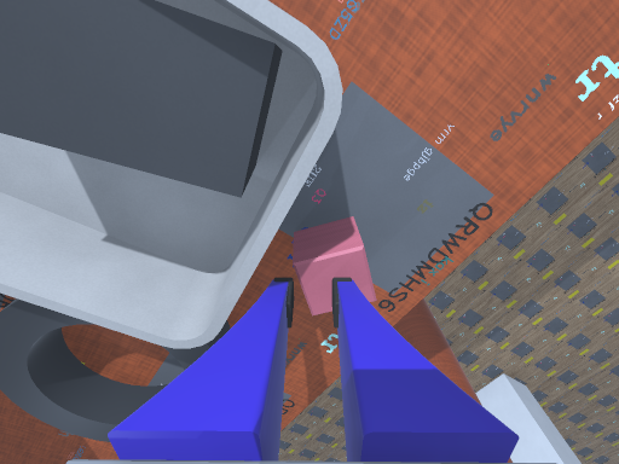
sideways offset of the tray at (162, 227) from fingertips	Left: 6.7cm
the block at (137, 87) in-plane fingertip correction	Left: 4.6cm / up: 7.3cm
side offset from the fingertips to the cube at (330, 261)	Right: 0.7cm
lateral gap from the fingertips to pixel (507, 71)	Right: 7.2cm
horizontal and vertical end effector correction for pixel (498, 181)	Right: 8.1cm / up: 3.5cm
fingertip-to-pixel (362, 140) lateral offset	Right: 2.0cm
